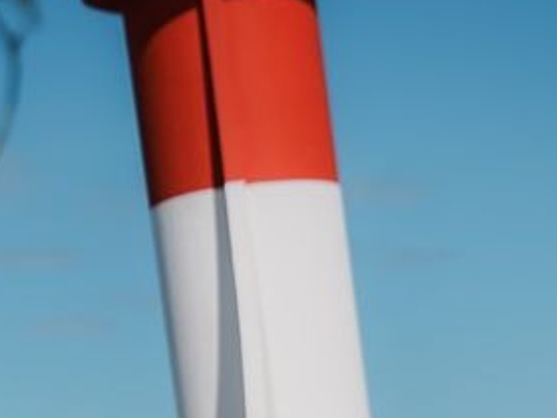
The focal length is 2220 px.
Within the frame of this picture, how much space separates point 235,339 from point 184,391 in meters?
0.37

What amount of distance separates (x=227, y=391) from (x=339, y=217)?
0.92 meters

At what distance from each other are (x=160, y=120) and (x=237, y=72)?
0.41 meters

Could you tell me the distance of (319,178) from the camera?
951 centimetres

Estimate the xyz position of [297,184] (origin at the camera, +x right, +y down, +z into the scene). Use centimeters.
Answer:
(8, -10, 939)

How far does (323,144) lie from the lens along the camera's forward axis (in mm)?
9606

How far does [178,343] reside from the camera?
9.45 m

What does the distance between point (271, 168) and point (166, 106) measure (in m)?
0.55

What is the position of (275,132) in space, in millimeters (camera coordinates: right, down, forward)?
(-13, -323, 9391)

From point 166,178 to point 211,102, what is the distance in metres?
0.40

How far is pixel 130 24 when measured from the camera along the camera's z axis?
31.9 ft

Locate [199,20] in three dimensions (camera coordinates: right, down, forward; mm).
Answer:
(-333, -798, 9442)

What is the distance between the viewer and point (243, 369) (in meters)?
9.19

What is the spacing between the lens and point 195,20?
9.45 m

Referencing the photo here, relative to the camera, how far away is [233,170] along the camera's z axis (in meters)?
9.25

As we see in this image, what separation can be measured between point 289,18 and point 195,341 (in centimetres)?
145

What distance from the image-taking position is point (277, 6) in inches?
376

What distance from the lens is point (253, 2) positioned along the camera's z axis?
9492mm
